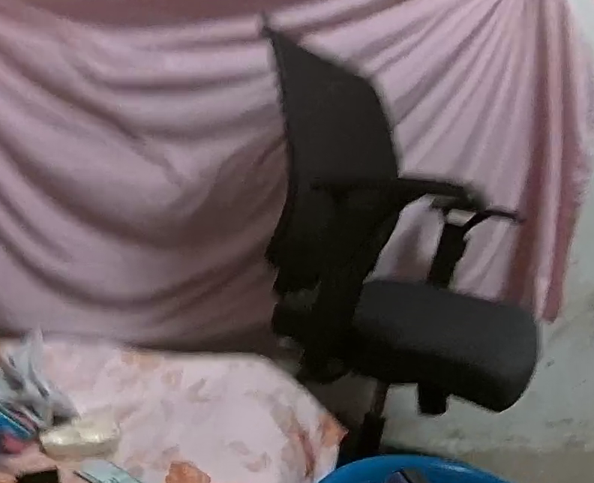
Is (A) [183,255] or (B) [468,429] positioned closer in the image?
(A) [183,255]

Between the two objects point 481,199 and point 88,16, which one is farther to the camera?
point 88,16

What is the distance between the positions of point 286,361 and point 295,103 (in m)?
0.69

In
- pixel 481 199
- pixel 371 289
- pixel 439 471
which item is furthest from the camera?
pixel 371 289

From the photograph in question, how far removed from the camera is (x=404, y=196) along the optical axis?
0.54 m

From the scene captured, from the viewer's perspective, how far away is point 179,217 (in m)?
1.07

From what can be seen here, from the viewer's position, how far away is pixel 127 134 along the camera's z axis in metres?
1.05

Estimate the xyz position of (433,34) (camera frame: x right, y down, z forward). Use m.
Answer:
(0.376, -0.542, 1.085)

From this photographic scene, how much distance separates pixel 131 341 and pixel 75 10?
89.4cm

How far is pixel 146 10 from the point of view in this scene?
1.01 meters

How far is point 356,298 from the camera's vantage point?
1.977 ft

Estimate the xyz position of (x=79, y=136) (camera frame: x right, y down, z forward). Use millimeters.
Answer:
(-518, -282, 1039)

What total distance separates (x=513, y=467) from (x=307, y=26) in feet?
4.33

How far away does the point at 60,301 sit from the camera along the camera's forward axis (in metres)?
1.06

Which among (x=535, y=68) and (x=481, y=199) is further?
(x=535, y=68)

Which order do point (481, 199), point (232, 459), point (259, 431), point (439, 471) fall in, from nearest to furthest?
point (232, 459) < point (259, 431) < point (439, 471) < point (481, 199)

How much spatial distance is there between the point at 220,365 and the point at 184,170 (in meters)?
0.76

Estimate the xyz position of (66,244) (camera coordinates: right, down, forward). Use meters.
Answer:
(-0.568, -0.006, 1.049)

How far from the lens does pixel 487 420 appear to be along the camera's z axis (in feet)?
4.08

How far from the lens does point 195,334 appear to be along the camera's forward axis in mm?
1108

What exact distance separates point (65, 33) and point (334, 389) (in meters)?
1.18

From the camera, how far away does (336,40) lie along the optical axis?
3.526ft

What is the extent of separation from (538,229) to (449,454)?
2.206ft
